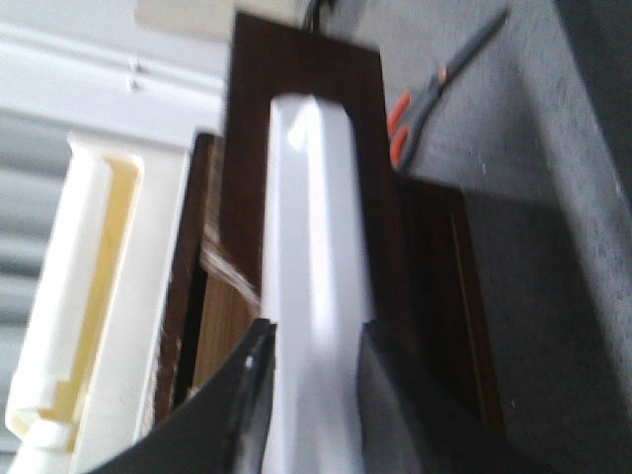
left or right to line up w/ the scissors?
right
